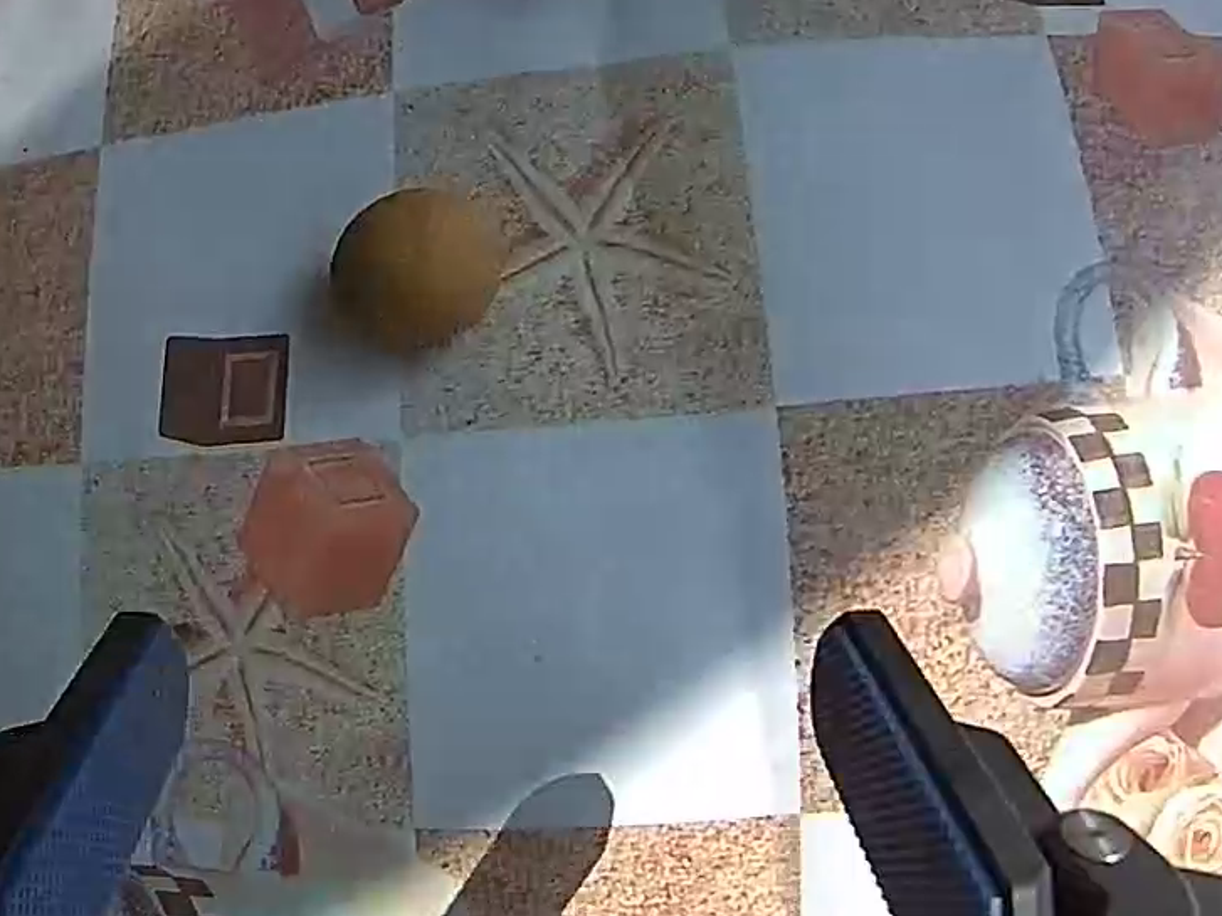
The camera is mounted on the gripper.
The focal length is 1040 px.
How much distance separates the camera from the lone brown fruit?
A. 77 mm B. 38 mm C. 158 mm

C. 158 mm

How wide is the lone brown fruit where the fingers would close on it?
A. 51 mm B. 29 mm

B. 29 mm

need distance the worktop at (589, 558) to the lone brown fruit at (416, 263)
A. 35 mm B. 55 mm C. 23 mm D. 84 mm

B. 55 mm

